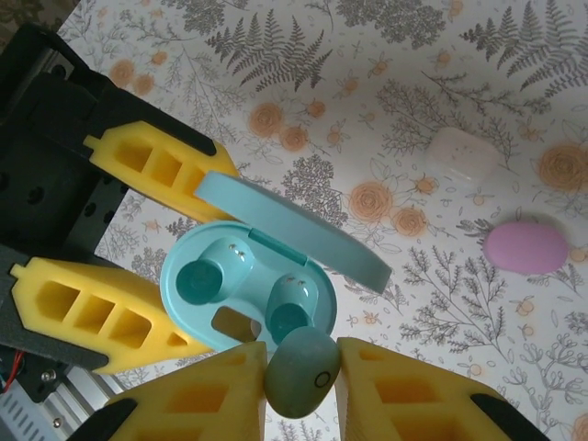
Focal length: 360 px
### What's the length of the vector from the earbud at pixel (303, 378) to the pink case at pixel (525, 246)? Roughly is fine. Say it as you would aloud.
twenty-eight centimetres

### distance from the table cover at pixel (441, 55) to the teal pebble-shaped plastic charging case at pixel (243, 285)? Roughly is fine. Say it as you would aloud.
thirty-five centimetres

### How do the table cover and the teal pebble-shaped plastic charging case at pixel (243, 285) compare, which is closer to the camera?
the teal pebble-shaped plastic charging case

